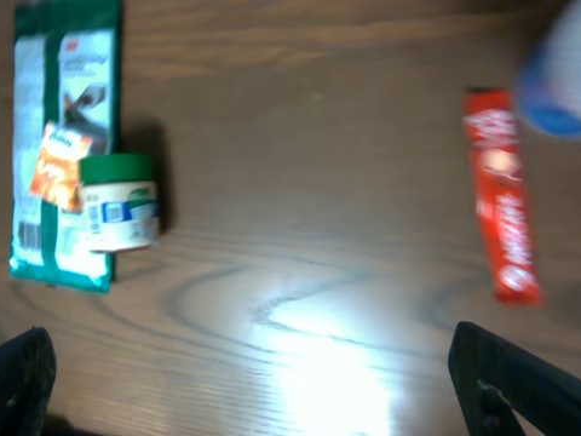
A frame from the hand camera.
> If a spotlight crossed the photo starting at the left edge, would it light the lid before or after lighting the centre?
Before.
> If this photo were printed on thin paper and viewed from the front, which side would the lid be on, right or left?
Left.
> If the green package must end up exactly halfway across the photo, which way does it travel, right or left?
Right.
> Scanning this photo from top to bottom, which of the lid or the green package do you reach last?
The lid.
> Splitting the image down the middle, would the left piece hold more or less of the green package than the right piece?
More.
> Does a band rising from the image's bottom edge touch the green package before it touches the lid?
No.
